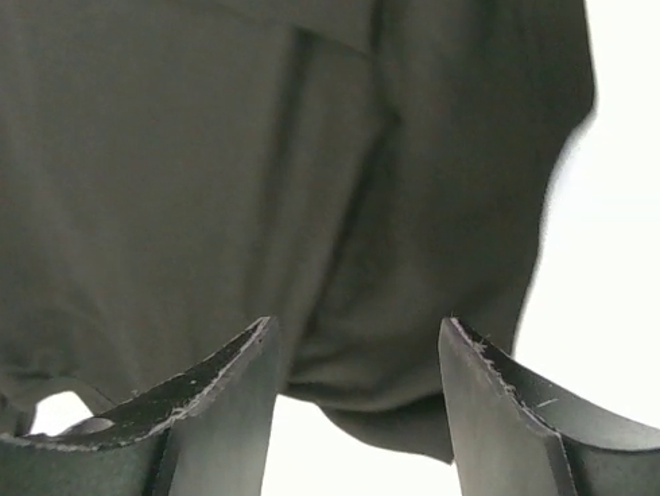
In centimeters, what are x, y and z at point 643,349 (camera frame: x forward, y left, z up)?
(17.7, -11.1, -3.6)

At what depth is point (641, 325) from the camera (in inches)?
6.92

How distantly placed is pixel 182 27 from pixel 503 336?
0.207 metres

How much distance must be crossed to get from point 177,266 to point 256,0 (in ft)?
0.471

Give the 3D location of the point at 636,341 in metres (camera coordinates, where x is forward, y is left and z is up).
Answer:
(0.178, -0.108, -0.033)

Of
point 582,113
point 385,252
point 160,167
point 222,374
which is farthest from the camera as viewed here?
point 160,167

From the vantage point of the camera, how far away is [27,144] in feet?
1.179

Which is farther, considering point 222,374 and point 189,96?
point 189,96

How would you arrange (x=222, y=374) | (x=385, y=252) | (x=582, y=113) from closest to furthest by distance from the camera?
1. (x=222, y=374)
2. (x=582, y=113)
3. (x=385, y=252)

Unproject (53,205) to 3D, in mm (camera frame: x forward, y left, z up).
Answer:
(356, 181, 27)

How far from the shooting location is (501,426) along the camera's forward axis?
7.9cm

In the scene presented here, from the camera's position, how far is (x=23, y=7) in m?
0.331

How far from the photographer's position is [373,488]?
26.0 centimetres

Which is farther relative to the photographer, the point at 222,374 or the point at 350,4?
the point at 350,4

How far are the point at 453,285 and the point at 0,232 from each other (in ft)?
1.153

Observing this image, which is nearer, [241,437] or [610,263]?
[241,437]

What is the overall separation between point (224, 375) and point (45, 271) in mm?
334

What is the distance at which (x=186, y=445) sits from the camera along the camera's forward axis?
7.2 cm

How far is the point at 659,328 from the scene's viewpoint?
173 millimetres

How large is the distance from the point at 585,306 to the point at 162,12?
23.7 centimetres

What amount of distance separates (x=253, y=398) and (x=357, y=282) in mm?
127

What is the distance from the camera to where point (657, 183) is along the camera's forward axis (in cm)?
16.5

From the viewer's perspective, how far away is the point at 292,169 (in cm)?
24.1
